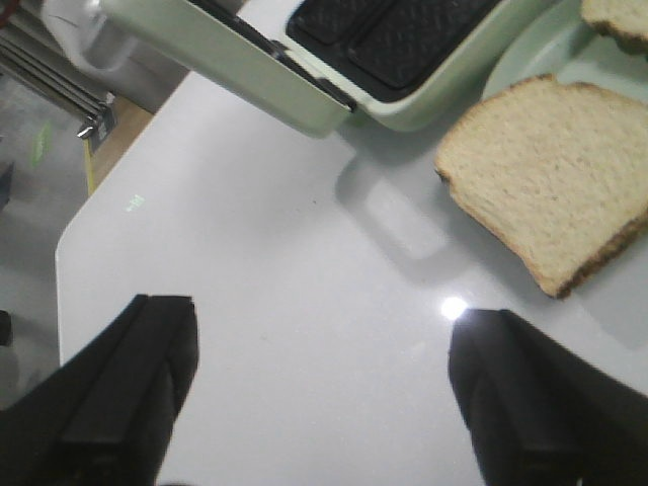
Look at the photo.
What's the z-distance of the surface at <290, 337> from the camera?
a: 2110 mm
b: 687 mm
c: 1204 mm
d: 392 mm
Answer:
d: 392 mm
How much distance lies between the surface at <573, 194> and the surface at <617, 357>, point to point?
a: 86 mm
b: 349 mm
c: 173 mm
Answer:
a: 86 mm
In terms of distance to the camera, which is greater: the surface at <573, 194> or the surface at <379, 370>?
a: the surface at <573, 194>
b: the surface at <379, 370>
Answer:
b: the surface at <379, 370>
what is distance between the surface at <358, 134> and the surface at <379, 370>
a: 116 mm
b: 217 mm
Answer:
b: 217 mm
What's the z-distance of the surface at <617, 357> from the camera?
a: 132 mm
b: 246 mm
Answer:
b: 246 mm
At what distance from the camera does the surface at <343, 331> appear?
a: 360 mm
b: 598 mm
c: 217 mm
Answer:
a: 360 mm
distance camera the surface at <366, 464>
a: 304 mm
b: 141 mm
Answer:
a: 304 mm
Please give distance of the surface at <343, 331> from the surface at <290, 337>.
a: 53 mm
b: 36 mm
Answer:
a: 53 mm
